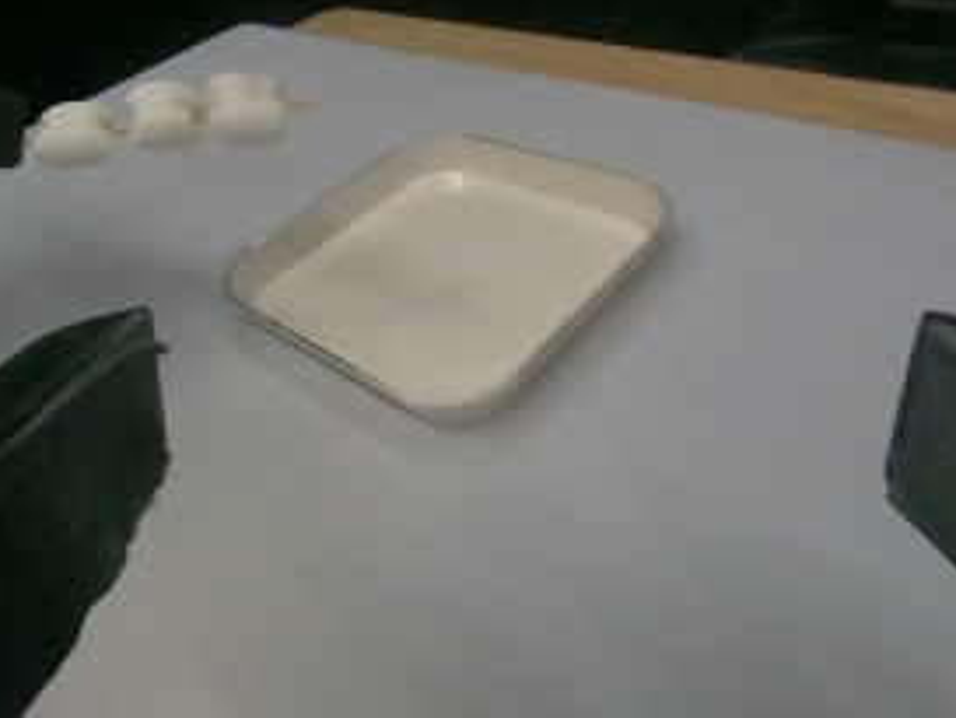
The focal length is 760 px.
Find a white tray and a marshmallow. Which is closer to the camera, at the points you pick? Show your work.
White tray: at (435, 274), depth ≈ 32.8 cm
Marshmallow: at (75, 138), depth ≈ 24.3 cm
Depths: 24.3 < 32.8
Closer: marshmallow
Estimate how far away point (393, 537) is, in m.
0.231
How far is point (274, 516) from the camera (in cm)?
24.5
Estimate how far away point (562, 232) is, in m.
0.335
